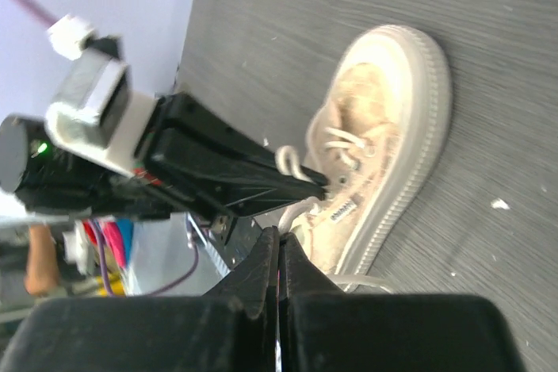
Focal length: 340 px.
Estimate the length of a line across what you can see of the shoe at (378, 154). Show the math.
Real size: about 10.6 cm
Opposite edges: (312, 122), (425, 178)
Size in pixels = sqrt((425 - 312)^2 + (178 - 122)^2) = 126 px
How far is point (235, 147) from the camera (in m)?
0.242
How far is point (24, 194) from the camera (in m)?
0.242
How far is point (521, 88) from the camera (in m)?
0.222
